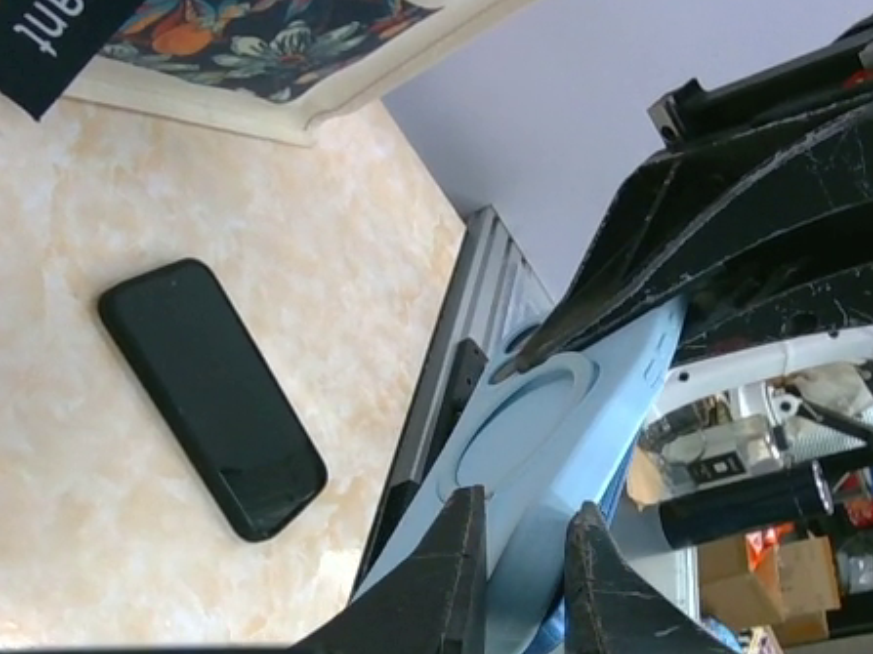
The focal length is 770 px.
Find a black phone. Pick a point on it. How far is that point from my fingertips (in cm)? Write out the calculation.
Where the fingertips would meet: pixel (522, 519), depth ≈ 14.9 cm
Black phone: pixel (170, 317), depth ≈ 39.3 cm
Ahead = object depth - fingertip depth = 39.3 - 14.9 = 24.4 cm
Right of the fingertips ≈ -18.0 cm
Down from the fingertips ≈ -7.3 cm
Straight-line distance = √(ahead² + right² + down²) = √(24.4² + (-18.0)² + (-7.3)²) = 31.2 cm
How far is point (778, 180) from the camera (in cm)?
18.9
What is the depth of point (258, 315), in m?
0.47
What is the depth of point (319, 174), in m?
0.57
